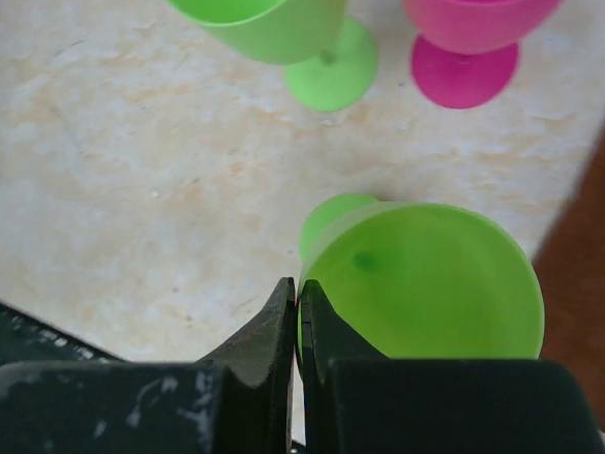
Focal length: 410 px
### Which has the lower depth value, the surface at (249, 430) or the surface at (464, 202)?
surface at (249, 430)

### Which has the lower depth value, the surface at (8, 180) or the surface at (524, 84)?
surface at (524, 84)

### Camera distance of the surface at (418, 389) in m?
0.032

